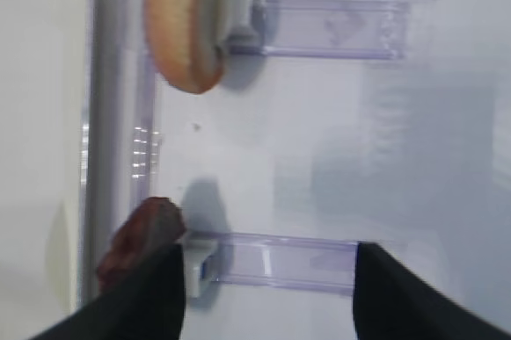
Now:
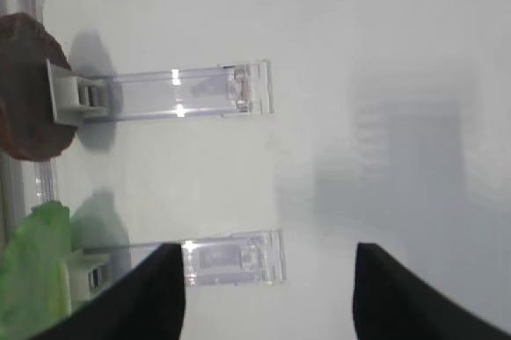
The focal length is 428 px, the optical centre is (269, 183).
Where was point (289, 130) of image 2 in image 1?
hidden
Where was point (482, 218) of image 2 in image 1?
out of view
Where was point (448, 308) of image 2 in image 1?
on the gripper
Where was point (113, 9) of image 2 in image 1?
[236, 164]
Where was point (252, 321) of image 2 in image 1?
out of view
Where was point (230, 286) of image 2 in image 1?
out of view
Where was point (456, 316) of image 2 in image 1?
on the gripper
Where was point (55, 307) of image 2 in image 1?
out of view
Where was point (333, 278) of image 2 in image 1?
out of view
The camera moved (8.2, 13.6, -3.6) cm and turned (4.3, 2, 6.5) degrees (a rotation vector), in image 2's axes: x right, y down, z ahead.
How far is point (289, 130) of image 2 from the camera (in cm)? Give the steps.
In image 1: hidden, so can't triangulate
Depth by eye ≈ 31.0 cm
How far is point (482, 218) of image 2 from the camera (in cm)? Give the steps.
In image 1: out of view, so can't triangulate
Depth by eye ≈ 30.7 cm
